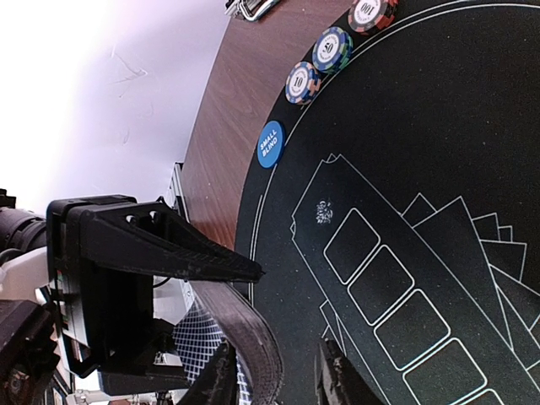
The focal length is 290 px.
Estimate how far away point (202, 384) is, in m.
0.06
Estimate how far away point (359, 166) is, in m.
0.19
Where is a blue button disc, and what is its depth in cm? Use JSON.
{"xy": [271, 145], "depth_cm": 28.3}
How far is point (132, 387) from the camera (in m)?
0.11
